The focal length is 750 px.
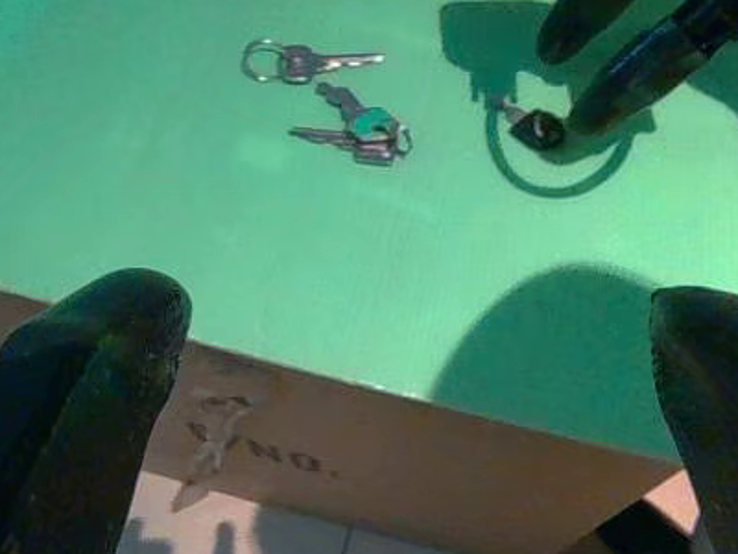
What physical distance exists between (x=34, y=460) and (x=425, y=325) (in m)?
0.244

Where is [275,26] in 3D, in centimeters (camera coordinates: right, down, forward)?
(-4.7, -12.7, 37.5)

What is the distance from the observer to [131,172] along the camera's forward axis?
32.7 centimetres

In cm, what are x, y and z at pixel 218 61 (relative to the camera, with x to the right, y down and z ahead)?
(-7.3, -10.5, 36.1)

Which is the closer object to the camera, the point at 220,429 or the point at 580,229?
the point at 580,229

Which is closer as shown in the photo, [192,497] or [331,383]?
[331,383]

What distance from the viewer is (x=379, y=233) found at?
319 millimetres

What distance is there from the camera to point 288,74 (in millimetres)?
359

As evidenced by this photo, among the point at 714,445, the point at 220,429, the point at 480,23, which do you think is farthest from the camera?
the point at 220,429

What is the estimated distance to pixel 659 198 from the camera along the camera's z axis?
33.6 cm

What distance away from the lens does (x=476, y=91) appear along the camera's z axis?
1.183 feet

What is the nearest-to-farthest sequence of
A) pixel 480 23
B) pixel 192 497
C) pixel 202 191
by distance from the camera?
pixel 202 191
pixel 480 23
pixel 192 497

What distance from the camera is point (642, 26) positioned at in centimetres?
38.5

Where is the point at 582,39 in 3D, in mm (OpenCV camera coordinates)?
(94, -104, 328)

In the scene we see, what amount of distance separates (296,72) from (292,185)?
0.067 meters

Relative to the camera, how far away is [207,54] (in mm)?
363

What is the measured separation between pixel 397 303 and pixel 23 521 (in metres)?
0.246

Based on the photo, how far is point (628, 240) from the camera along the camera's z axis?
0.325 meters

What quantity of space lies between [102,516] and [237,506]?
0.733 meters

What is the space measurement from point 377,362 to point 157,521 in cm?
56.3

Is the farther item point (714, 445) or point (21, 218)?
point (21, 218)

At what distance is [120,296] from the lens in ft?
0.274

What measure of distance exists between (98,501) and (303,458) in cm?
45.6
